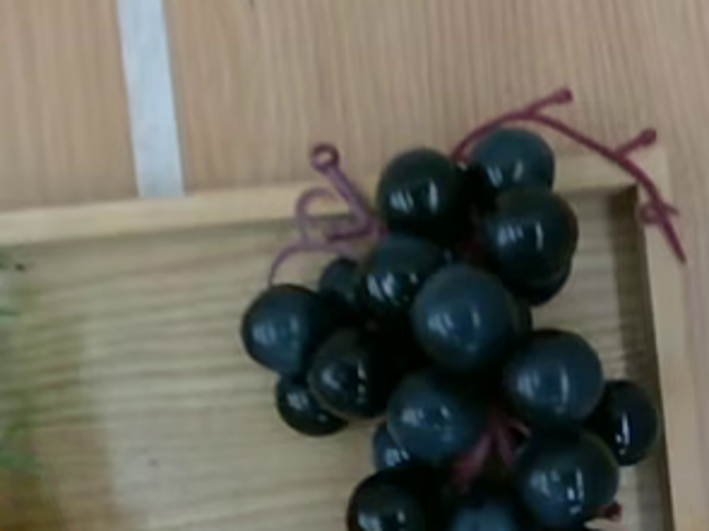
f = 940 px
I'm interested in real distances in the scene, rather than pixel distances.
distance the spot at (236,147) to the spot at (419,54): 54 mm
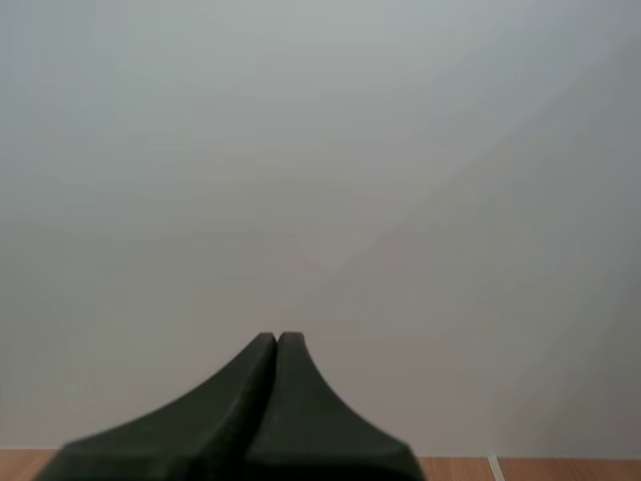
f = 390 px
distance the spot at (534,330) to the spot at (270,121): 399 mm
